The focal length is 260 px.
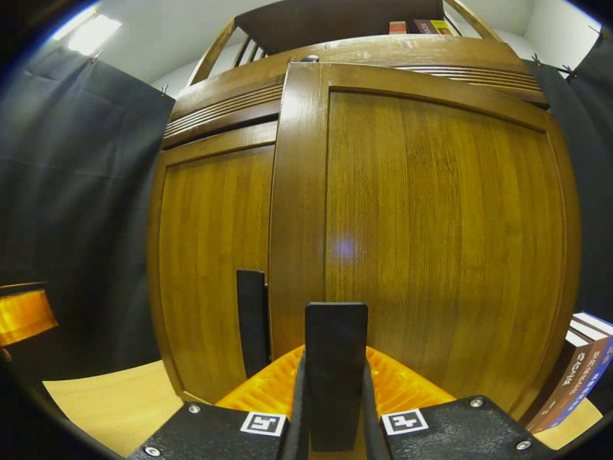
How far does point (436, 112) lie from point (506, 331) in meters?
0.217

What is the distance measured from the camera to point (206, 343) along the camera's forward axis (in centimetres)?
30.7

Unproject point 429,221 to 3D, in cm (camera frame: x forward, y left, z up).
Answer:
(16.1, -8.7, 0.7)

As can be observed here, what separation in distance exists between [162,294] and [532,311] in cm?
47.3

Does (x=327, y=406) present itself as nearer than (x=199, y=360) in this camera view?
Yes

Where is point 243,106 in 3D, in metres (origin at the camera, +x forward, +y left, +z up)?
(0.308, 0.093, 0.198)

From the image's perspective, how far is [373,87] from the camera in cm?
16.3

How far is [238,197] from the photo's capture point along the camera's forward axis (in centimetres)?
29.7

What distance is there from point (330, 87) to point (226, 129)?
0.206 m

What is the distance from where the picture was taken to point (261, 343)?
9.21 inches

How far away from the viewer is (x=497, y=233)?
15.4 cm

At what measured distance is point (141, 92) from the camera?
0.898 meters

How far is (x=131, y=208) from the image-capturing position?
36.77 inches

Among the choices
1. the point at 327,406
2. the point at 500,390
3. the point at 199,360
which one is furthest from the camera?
the point at 199,360

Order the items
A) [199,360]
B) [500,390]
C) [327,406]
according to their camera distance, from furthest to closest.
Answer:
[199,360] → [500,390] → [327,406]

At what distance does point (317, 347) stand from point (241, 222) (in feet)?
0.692

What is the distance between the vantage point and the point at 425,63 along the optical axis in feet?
0.701

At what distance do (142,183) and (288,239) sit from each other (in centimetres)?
115.7

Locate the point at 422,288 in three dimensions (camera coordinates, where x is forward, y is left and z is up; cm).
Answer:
(15.8, -8.1, -4.7)

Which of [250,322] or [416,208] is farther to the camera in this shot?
[250,322]

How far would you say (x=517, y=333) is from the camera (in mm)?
137

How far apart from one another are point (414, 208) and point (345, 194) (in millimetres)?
50
